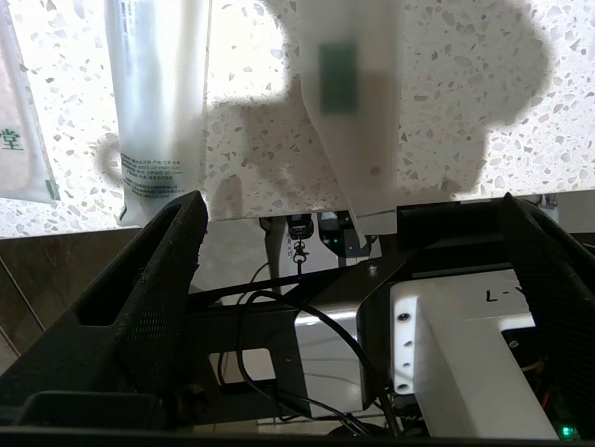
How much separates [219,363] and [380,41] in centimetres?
30.6

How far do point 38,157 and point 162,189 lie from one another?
0.06m

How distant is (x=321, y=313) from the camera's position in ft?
1.05

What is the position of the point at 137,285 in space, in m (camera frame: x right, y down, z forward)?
(-0.036, 0.014, 0.092)

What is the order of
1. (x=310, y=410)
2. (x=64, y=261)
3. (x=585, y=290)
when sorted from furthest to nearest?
(x=64, y=261), (x=310, y=410), (x=585, y=290)

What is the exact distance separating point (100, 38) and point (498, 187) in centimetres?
18.2

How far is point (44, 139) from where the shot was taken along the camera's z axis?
0.587ft

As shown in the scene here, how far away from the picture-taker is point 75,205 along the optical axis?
0.646 ft

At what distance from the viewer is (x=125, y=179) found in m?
0.17

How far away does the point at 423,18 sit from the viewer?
15.2 centimetres

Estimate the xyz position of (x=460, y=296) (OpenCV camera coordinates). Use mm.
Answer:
(129, 58, 312)

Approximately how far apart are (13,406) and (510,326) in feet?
0.99

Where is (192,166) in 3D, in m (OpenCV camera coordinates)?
(-0.044, -0.024, 0.173)

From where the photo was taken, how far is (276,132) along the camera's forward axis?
6.94 inches

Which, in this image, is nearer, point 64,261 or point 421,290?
point 421,290

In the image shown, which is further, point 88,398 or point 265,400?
point 265,400

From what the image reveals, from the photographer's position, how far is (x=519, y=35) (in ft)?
0.51

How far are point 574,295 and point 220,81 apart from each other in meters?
0.14

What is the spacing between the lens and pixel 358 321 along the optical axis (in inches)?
12.89

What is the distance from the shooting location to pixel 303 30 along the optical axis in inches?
6.00

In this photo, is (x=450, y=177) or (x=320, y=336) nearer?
(x=450, y=177)

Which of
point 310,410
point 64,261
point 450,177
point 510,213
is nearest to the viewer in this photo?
point 510,213

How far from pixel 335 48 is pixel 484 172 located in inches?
3.59
